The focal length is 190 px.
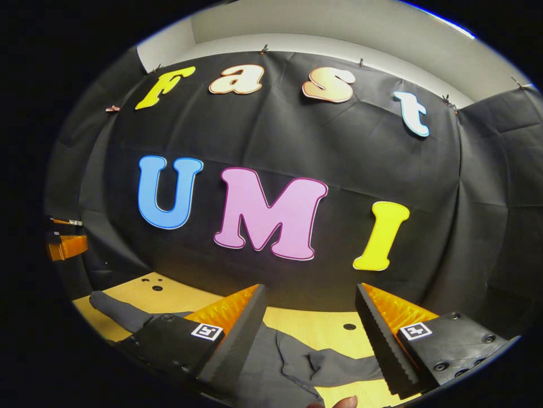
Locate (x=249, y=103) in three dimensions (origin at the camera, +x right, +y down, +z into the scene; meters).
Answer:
(-0.108, -0.436, 0.607)

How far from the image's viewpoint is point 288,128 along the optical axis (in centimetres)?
59.2

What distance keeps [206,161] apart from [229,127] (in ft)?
0.54

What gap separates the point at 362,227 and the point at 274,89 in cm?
70.2

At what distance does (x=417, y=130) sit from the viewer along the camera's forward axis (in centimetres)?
53.7

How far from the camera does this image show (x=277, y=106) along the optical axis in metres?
0.60

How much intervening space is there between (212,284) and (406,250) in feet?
2.71

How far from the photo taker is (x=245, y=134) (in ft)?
1.99

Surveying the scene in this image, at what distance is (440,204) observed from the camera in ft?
1.70

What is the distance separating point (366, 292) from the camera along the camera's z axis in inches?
4.22

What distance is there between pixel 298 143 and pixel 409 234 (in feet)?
1.89

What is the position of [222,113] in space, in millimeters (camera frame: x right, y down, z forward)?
(-212, -397, 613)

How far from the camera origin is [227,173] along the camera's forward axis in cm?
59.4

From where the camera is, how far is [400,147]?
0.54m

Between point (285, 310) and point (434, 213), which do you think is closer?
point (434, 213)

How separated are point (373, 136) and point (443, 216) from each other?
504mm

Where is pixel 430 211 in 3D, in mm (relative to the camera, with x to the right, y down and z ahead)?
(631, 28, 525)

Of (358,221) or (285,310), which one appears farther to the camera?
(285,310)

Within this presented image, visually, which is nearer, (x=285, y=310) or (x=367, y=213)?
(x=367, y=213)

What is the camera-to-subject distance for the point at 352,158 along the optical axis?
564 mm

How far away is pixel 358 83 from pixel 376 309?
35.25 inches
